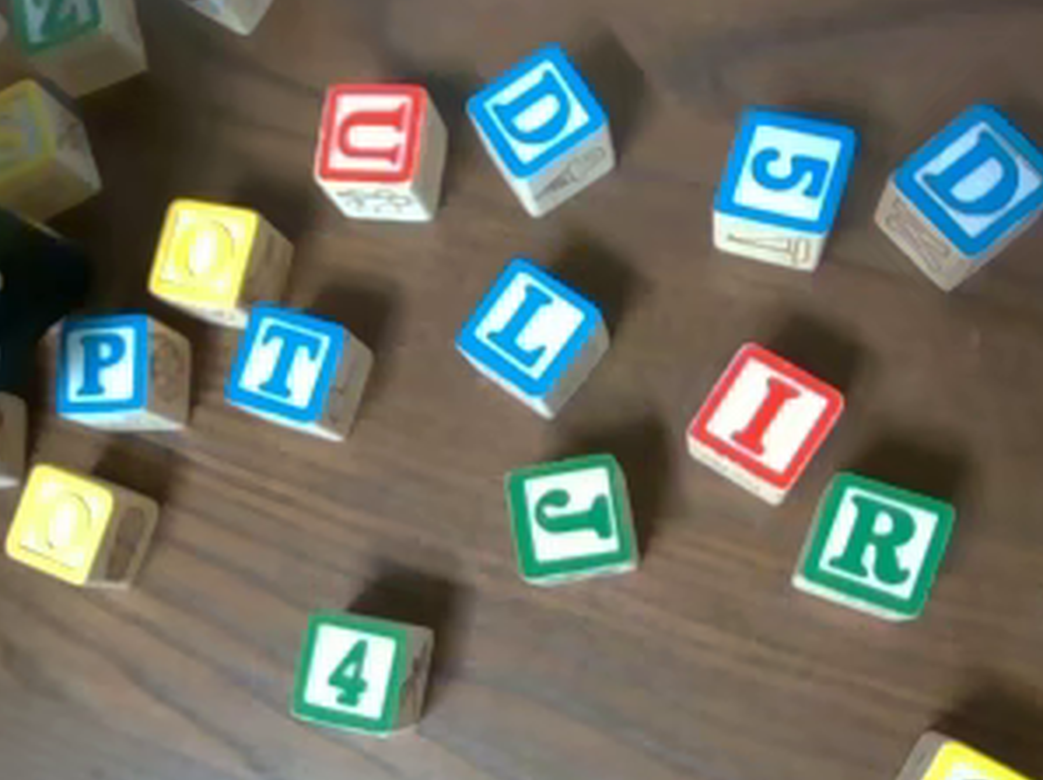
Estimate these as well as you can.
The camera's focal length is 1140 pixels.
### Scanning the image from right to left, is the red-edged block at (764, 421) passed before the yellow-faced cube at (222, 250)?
yes

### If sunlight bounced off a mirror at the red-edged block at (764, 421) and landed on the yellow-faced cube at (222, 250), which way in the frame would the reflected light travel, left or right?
left

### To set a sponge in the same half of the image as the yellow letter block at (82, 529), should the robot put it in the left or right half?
left

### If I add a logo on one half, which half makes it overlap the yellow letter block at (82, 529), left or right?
left

